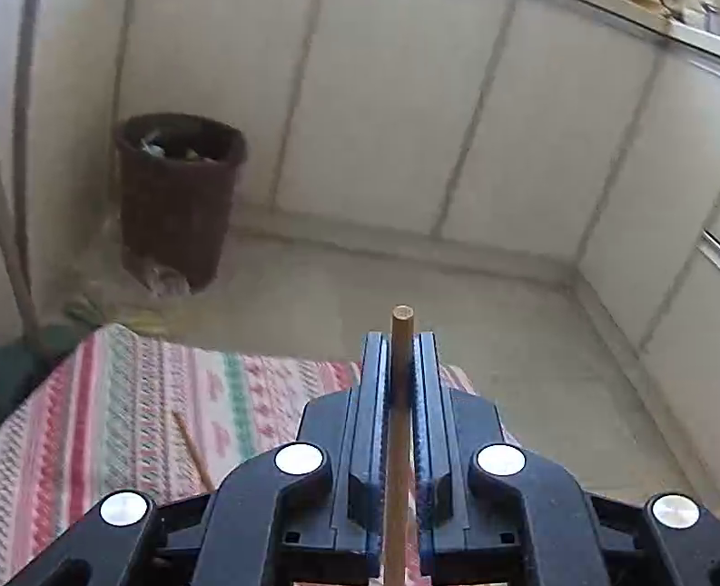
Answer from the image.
Operator: What depth does the camera see the spot at pixel x=594, y=132 at, in millimetres? No need to be exact. Answer in a sentence.
Robot: The scene depth at the spot at pixel x=594, y=132 is 1226 mm.
Operator: Where in the image do you see a patterned cloth, and how far from the camera (in millimetres)?
Robot: x=114, y=421, 500 mm
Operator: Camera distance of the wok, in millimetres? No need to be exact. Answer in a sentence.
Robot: This image doesn't seem to have a wok in it.
Operator: Let me know the depth of the dark waste bin. In millimetres, please. No need to be exact. Answer in a sentence.
Robot: Relative to the camera, the dark waste bin sits at a depth of 967 mm.
